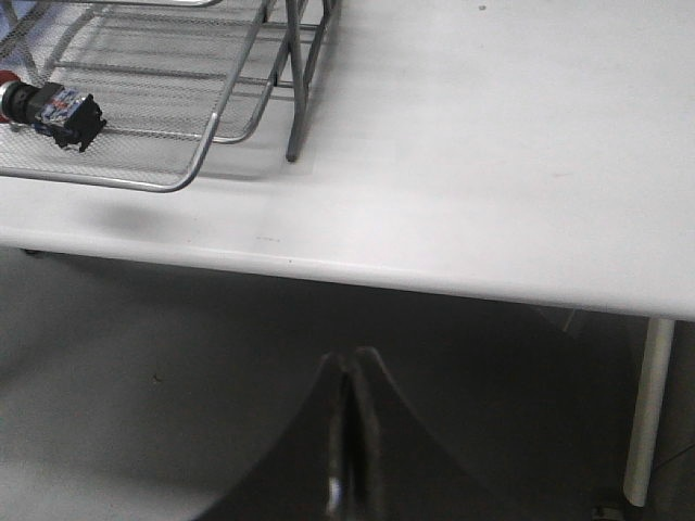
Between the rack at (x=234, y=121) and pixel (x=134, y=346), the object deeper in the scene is pixel (x=134, y=346).
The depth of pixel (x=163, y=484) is 1061 millimeters.
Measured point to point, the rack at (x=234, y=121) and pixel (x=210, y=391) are 795 millimeters apart.
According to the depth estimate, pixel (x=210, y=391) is 1165 millimeters from the camera.
